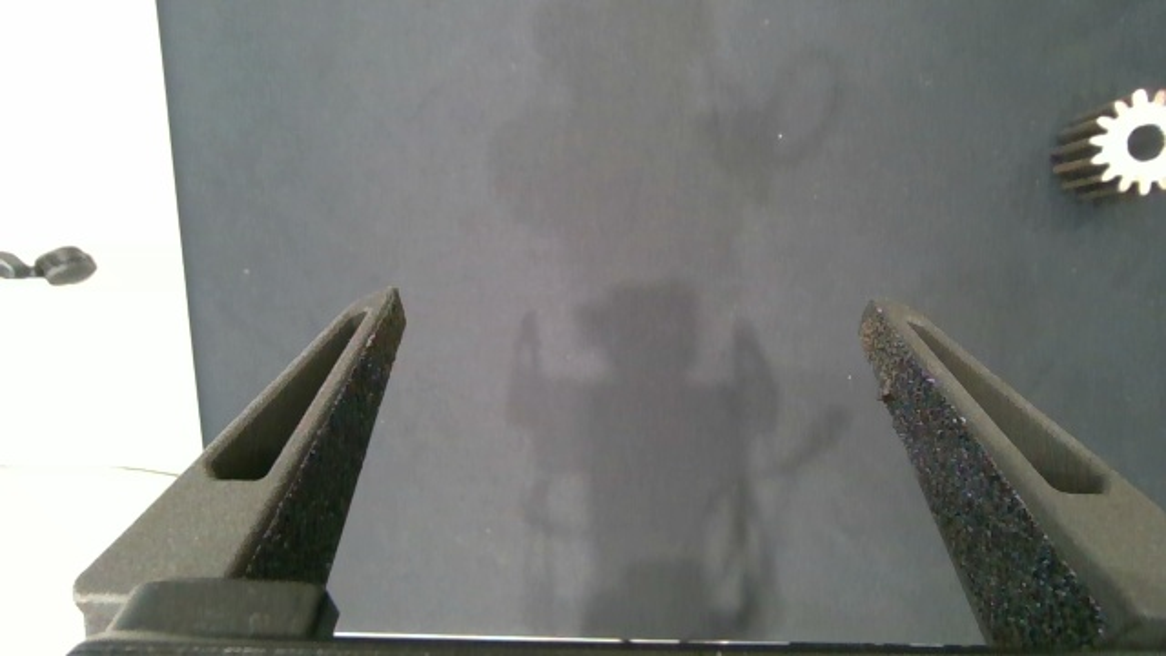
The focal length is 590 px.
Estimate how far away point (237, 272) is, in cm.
31.7
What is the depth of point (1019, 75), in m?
0.269
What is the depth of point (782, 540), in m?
0.300
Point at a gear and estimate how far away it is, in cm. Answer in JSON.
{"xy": [1112, 153], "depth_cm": 24.6}
